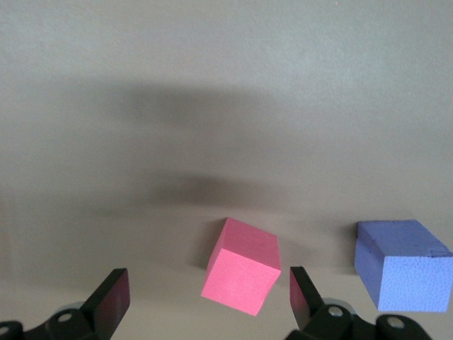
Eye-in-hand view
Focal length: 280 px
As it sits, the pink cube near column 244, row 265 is 5.5cm tall.
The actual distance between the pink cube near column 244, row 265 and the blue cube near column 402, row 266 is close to 13.4cm.
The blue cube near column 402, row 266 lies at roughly 22.9cm from the camera.
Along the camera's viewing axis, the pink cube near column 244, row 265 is 25.1cm out.
